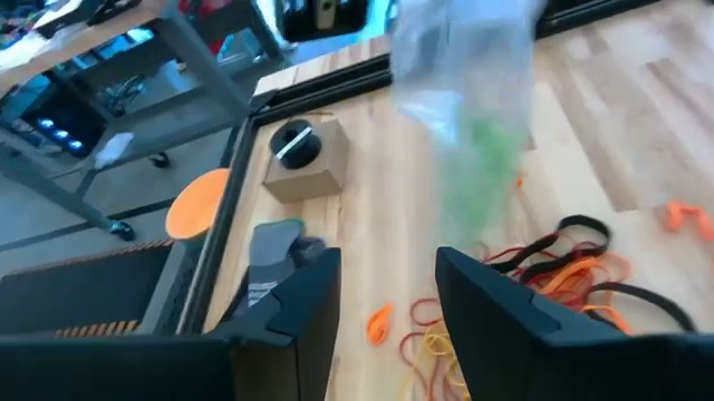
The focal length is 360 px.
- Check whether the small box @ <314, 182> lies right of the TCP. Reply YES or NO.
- NO
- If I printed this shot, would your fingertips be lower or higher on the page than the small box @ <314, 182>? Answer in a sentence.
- The fingertips are lower in the shot.
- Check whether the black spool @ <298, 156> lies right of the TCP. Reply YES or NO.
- NO
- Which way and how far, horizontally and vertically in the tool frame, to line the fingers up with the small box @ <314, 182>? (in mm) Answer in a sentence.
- Aligning the claw with the small box @ <314, 182> in the gripper's frame takes 75 mm left and 88 mm down.
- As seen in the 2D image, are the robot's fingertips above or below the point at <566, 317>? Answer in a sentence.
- The robot's fingertips appear above the point at <566, 317> in the 2D image.
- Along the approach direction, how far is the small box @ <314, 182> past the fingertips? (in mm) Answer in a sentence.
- For the fingertips to be even with the small box @ <314, 182>, the arm must advance 387 mm.
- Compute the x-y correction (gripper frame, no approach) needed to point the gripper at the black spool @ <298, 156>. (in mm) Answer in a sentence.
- Aligning the claw with the black spool @ <298, 156> in the gripper frame takes 96 mm left and 53 mm down.
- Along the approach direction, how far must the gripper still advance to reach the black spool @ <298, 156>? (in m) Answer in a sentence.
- The fingertips would draw even with the black spool @ <298, 156> after a forward move of 0.393 m.
